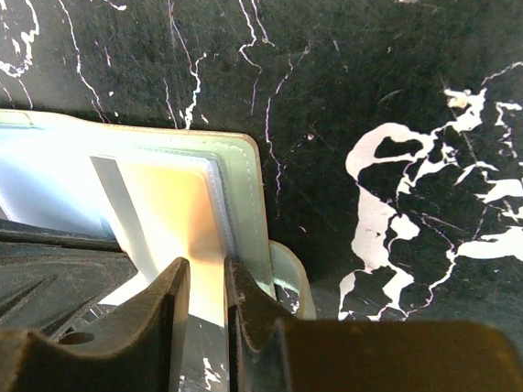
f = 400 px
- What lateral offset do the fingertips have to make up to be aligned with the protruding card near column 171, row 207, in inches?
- Left 0.4 inches.
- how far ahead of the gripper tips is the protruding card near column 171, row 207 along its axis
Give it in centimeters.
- 1.3 centimeters.
